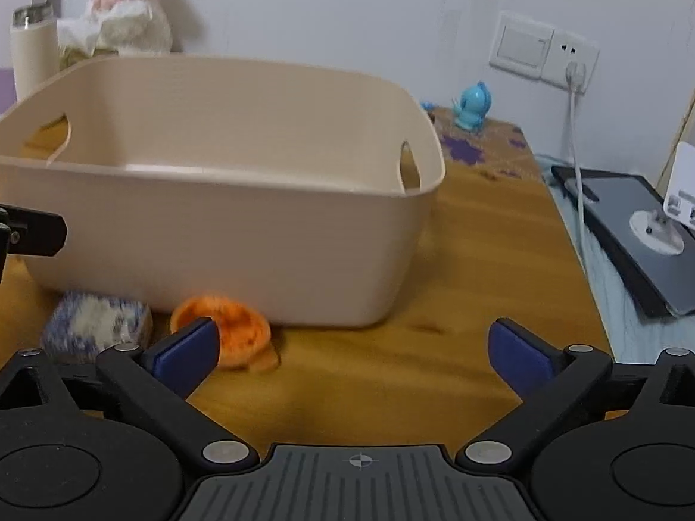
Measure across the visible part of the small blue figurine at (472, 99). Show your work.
Actual size: about 7.6 cm
Edge pixels: (462, 129), (480, 81)
Size in pixels = sqrt((480 - 462)^2 + (129 - 81)^2) = 51 px
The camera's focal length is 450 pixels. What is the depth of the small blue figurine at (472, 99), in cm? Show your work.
Distance = focal length * actual size / size in pixels = 450 * 7.6 / 51 = 67.1 cm
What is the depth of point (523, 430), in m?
0.063
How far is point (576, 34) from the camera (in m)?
0.608
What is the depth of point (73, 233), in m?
0.218
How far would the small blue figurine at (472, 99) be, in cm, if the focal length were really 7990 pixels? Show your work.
Distance = focal length * actual size / size in pixels = 7990 * 7.6 / 51 = 1190.7 cm
